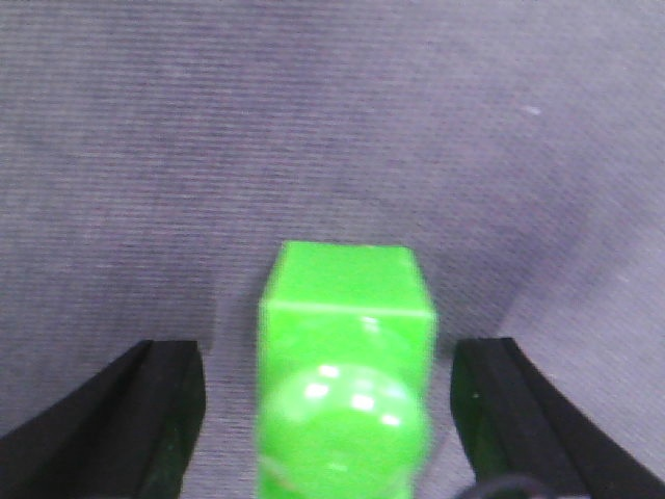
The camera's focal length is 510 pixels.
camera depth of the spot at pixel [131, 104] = 4.2 inches
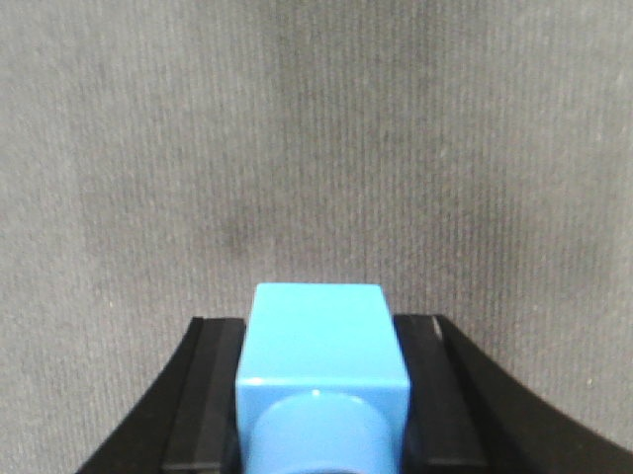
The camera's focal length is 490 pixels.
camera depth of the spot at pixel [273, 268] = 6.2 inches
